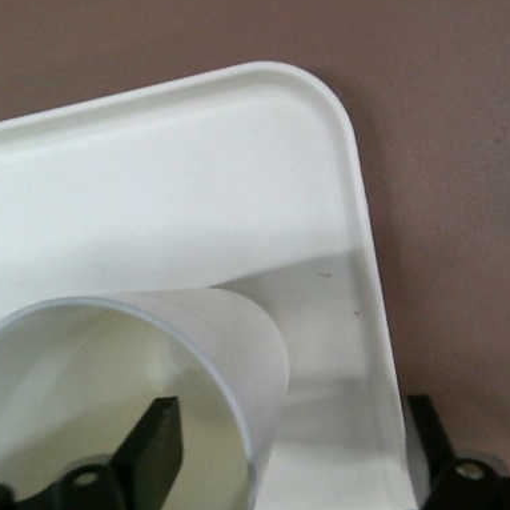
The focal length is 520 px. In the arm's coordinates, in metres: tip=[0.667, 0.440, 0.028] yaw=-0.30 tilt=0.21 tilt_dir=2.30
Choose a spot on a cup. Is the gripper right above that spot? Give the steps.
Cup: pixel (95, 398)
Going straight down, the gripper lands at: (291, 414)
Gap right in the picture ≈ -0.066 m
Gap up in the picture ≈ 0.004 m
Picture right, in the arm's axes = (cos(yaw), sin(yaw)) = (cos(-0.30), sin(-0.30)) = (0.955, -0.296)
Picture up, in the arm's axes = (-sin(yaw), cos(yaw)) = (0.296, 0.955)
Move = gap right · picture right + gap up · picture up = -0.066 · (0.955, -0.296) + 0.004 · (0.296, 0.955) = (-0.062, 0.023) m
New position = tip + move = (0.667, 0.440) + (-0.062, 0.023) = (0.605, 0.463) m
Length of the move = √((-0.062)² + 0.023²) = 0.066 m
Lined up (within 0.02 m)? 0.066 ≥ 0.02, so no
